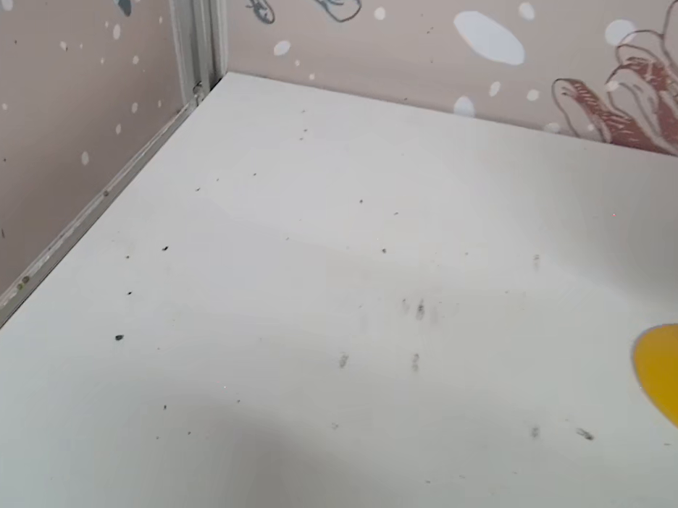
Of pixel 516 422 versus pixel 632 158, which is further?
pixel 632 158

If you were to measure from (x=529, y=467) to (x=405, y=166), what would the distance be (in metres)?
0.23

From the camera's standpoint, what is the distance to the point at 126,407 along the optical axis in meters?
0.25

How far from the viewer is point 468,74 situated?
0.48m

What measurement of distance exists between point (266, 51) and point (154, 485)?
420mm

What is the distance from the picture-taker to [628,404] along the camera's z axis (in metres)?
0.29

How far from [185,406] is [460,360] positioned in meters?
0.15

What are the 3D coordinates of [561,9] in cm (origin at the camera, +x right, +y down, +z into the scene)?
(16.6, -17.9, 43.9)

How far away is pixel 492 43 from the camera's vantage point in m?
0.47

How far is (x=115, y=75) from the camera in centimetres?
41.0

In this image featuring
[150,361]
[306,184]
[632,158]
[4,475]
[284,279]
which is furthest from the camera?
[632,158]

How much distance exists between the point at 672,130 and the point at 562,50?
10.9cm

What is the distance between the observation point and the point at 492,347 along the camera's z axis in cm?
30.4

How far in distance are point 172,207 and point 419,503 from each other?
245mm

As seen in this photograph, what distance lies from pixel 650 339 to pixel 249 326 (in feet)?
0.74

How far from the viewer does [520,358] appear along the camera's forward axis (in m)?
0.30

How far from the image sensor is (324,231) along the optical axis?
353 millimetres

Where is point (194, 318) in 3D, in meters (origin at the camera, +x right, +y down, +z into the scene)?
(-0.091, 0.038, 0.290)

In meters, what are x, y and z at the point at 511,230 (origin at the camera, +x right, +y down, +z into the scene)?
(0.112, -0.014, 0.371)

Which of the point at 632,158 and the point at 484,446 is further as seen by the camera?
the point at 632,158

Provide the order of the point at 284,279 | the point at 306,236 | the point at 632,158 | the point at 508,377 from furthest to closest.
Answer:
the point at 632,158 > the point at 306,236 > the point at 284,279 > the point at 508,377

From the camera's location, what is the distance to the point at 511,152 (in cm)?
43.3

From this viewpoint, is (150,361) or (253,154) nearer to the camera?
(150,361)
